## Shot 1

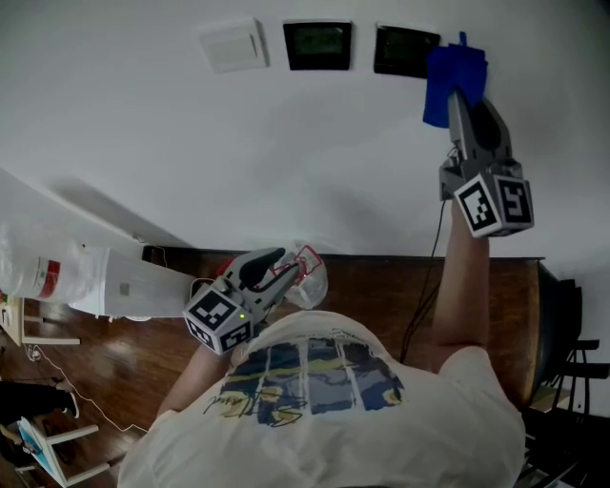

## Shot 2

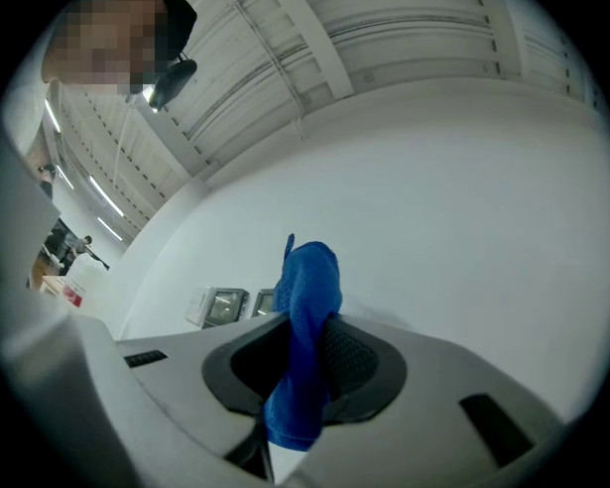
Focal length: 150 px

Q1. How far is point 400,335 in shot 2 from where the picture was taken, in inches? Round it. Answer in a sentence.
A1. It's 3 in away.

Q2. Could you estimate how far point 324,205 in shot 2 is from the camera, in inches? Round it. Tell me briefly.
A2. 11 in from the camera.

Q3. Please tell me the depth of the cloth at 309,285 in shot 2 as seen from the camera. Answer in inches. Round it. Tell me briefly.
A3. 4 in.

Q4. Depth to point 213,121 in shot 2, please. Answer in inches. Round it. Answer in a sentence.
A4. It's 49 in away.

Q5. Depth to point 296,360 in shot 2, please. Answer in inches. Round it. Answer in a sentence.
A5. Point 296,360 in shot 2 sits about 3 in away.

